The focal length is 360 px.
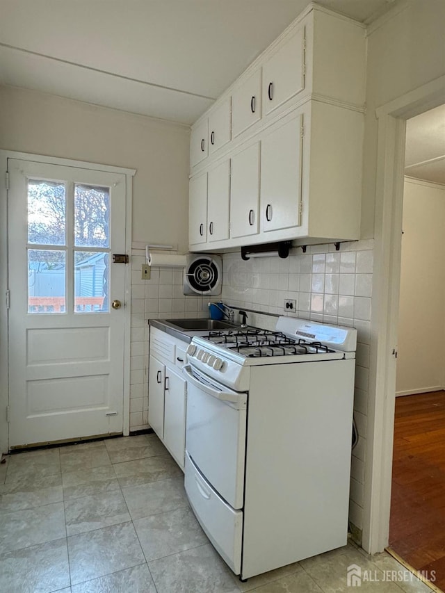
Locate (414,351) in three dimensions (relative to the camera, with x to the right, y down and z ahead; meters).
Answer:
(2.24, 0.64, 4.23)

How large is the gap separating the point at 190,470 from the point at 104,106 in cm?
262

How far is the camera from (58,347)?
2.73 metres

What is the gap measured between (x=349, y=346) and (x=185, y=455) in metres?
1.17

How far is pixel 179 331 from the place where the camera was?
90.7 inches

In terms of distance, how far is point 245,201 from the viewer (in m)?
2.24

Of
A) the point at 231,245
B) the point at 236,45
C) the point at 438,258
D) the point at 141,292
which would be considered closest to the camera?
the point at 236,45

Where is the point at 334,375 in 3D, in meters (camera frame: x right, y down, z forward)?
(0.52, 0.37, 1.69)

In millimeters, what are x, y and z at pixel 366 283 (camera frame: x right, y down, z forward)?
(707, -65, 1790)

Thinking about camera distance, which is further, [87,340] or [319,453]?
[87,340]

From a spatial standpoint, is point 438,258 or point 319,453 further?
point 438,258

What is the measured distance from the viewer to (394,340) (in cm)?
177

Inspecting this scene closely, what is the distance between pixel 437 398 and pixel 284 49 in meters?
3.93

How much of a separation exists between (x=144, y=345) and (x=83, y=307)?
1.88ft

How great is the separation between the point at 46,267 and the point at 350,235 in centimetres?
212

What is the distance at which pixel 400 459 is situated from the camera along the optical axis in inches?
103

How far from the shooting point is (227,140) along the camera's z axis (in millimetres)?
2451

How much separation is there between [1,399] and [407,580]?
2.64m

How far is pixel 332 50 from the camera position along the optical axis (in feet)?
5.66

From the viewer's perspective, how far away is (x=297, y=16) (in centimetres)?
175

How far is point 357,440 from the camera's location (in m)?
1.83

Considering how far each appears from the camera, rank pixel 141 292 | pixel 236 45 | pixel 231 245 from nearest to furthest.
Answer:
pixel 236 45 → pixel 231 245 → pixel 141 292

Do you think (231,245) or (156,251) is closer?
(231,245)
